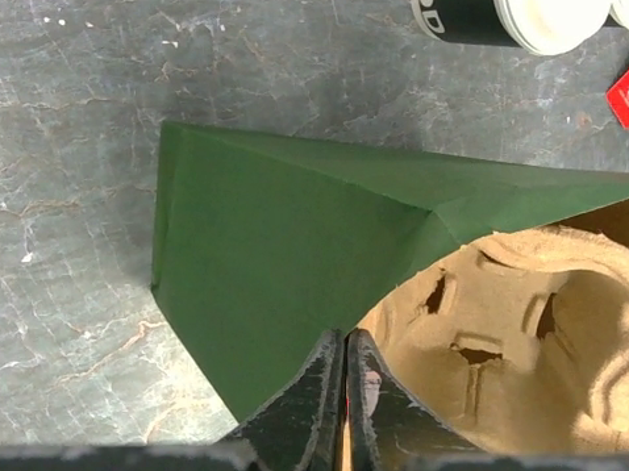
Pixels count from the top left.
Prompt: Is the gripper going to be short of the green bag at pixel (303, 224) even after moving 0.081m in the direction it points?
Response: no

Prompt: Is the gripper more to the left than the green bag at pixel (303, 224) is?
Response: no

